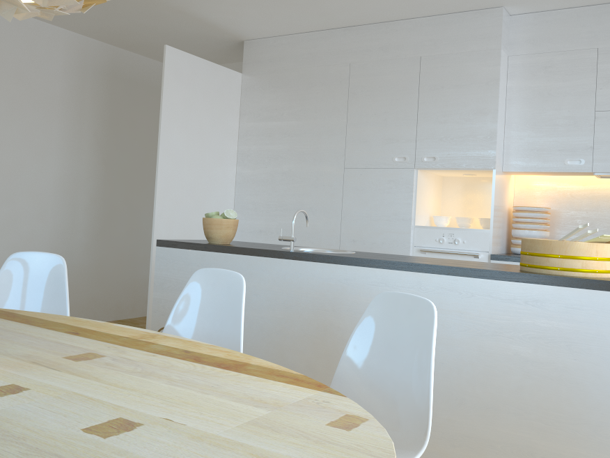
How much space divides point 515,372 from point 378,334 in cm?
83

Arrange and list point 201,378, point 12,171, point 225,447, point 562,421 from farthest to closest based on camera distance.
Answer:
point 12,171 → point 562,421 → point 201,378 → point 225,447

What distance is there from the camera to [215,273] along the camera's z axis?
2.42 metres

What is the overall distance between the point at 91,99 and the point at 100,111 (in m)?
0.15

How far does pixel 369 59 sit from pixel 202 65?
138 cm

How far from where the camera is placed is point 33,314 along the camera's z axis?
215 cm

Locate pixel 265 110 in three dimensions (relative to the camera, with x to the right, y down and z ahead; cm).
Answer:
(-35, -104, 537)

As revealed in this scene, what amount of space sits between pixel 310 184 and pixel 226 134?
0.91 metres

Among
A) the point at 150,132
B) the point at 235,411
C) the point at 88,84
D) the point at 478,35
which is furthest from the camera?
the point at 150,132

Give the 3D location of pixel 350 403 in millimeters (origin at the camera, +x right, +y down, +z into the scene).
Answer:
(97, 369, 1324)

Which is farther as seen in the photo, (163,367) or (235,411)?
(163,367)

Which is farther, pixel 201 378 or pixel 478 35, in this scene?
pixel 478 35

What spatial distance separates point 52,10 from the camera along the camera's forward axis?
61.8 inches

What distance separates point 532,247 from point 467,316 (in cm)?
40

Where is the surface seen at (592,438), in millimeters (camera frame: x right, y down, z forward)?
(1078, 783, 2343)

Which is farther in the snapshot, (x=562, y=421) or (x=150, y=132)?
(x=150, y=132)

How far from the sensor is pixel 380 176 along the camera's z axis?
479 centimetres

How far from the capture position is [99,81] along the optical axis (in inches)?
230

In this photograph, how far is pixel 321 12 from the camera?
15.2 ft

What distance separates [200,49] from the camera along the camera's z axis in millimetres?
5893

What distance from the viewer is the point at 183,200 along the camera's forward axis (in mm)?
4977

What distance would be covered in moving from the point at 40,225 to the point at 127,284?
3.93ft

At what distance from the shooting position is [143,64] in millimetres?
6292
